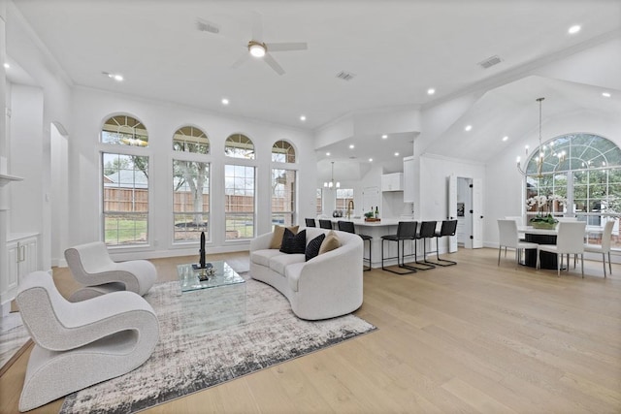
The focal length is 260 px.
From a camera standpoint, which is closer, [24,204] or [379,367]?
[379,367]

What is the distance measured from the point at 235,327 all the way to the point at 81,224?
471 cm

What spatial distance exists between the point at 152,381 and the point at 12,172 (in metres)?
4.01

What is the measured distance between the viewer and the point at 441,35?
3.54 meters

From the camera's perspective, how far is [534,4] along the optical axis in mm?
3000

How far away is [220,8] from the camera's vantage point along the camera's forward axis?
120 inches

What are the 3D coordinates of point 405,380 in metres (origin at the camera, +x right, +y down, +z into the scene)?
(0.67, 1.22, 1.85)

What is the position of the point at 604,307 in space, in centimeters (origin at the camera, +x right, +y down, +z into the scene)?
(352, 121, 315)

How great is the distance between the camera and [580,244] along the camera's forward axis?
4508mm

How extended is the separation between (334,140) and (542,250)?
5.07 metres

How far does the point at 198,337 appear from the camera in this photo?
2.42m

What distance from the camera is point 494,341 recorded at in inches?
93.7

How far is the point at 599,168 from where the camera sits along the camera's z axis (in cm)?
597

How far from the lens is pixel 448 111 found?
5738 millimetres

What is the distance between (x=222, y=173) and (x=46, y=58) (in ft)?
11.5

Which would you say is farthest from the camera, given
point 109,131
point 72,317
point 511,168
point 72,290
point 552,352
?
point 511,168

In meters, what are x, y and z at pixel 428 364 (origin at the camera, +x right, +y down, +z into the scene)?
(0.92, 1.22, 2.04)

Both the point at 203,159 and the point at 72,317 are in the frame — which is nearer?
the point at 72,317

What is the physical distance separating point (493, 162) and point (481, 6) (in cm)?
604

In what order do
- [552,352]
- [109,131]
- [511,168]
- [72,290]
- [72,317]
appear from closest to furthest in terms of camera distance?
[72,317] → [552,352] → [72,290] → [109,131] → [511,168]

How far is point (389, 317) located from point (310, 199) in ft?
17.6

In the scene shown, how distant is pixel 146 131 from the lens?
231 inches

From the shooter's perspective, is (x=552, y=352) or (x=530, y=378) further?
(x=552, y=352)
